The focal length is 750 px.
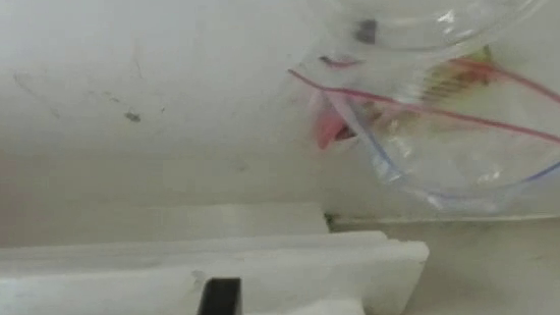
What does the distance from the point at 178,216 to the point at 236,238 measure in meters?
0.052

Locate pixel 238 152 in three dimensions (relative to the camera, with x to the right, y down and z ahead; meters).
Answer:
(-0.022, -0.002, 0.400)

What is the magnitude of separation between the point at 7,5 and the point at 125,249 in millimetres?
117

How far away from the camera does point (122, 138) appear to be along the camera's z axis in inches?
14.71

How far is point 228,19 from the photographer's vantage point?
1.129ft

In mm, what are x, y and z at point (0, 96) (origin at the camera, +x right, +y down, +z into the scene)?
(-125, -27, 340)

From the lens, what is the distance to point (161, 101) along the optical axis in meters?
0.365

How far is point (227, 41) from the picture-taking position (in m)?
0.351

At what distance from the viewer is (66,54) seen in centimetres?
33.5

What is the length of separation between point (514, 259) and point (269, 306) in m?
0.187

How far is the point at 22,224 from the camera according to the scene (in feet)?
1.272

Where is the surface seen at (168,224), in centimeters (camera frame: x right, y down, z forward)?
(-6.1, 3.7, 40.7)

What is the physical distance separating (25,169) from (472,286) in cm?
26.8

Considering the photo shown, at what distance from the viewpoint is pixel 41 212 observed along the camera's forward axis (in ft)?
1.284

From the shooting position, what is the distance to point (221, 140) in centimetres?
39.1

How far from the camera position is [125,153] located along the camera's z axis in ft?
1.247

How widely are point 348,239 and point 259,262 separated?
5.6 cm

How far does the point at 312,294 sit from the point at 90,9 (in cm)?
17.6
